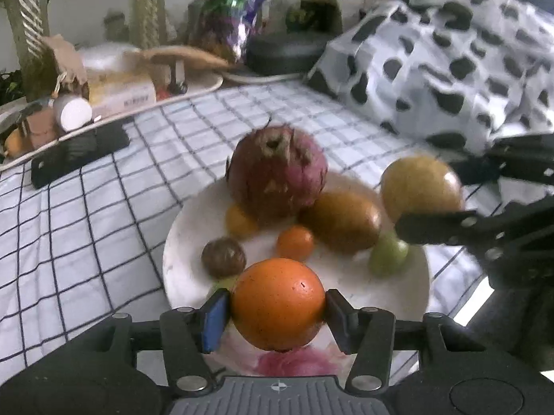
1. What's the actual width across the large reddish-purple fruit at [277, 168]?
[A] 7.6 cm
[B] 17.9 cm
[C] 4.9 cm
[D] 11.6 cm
A
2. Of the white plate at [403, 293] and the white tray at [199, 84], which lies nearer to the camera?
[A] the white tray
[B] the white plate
B
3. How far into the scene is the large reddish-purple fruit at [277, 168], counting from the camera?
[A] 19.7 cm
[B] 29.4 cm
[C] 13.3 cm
A
